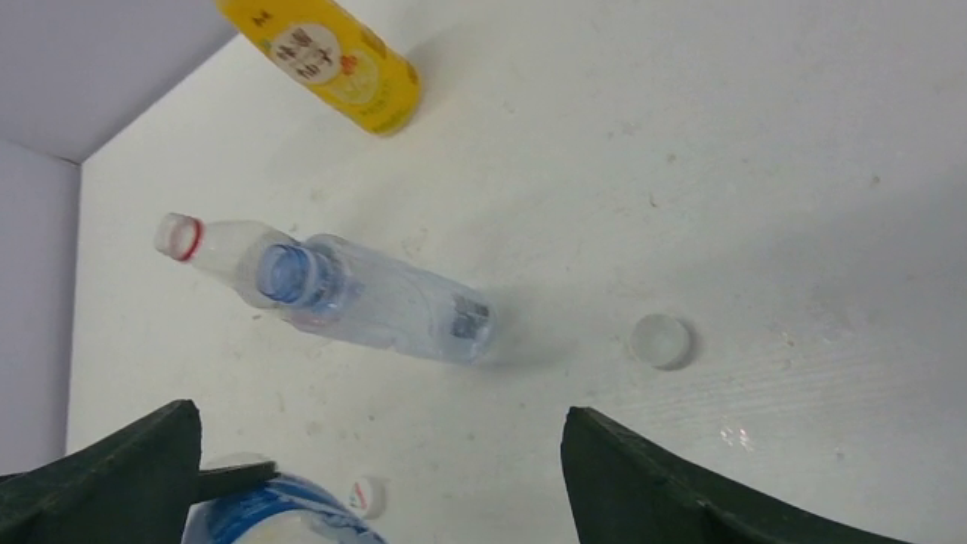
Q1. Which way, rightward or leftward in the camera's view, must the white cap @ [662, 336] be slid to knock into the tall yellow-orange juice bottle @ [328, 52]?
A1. Leftward

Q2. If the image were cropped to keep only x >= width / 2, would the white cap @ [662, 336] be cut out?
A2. No

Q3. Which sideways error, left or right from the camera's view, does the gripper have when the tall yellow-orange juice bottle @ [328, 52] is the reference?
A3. Right

